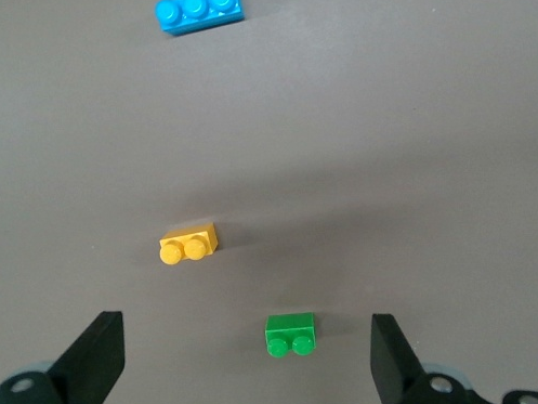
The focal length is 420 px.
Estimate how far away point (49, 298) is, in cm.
58.5
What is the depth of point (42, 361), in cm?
60.0
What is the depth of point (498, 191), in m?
0.53
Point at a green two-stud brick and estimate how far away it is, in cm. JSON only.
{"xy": [288, 331], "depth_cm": 53.6}
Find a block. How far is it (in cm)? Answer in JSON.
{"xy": [199, 10], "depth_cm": 46.4}
